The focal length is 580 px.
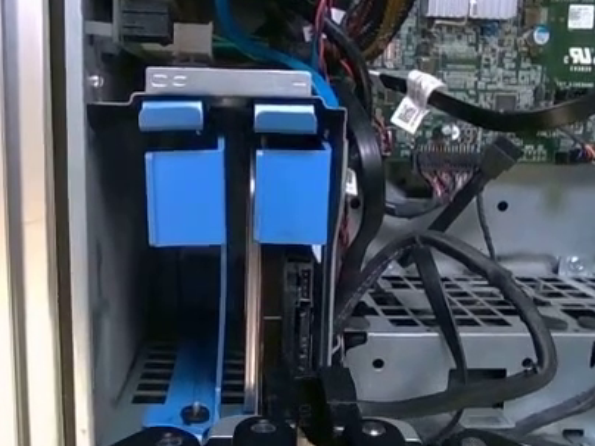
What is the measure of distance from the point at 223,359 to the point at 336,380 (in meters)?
0.072

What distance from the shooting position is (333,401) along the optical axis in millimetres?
134

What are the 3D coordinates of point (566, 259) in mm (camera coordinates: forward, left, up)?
(333, -149, -20)

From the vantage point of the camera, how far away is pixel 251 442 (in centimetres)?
10.7

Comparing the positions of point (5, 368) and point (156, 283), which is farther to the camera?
point (5, 368)

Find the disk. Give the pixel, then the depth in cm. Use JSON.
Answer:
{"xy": [293, 193], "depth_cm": 15.9}

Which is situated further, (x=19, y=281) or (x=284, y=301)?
(x=19, y=281)

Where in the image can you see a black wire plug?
(323, 399)

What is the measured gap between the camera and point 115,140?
16.6 centimetres

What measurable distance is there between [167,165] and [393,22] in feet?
0.388

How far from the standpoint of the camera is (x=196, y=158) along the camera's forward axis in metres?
0.154

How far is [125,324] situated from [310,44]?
0.416 feet

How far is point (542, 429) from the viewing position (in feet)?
0.794

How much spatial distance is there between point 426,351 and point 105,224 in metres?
0.134

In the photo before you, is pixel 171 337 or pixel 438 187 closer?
pixel 171 337

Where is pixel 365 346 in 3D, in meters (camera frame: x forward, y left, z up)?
(0.231, -0.026, -0.048)

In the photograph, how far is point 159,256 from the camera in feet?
0.950

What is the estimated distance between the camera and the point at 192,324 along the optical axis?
0.941ft

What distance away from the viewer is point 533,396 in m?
0.240
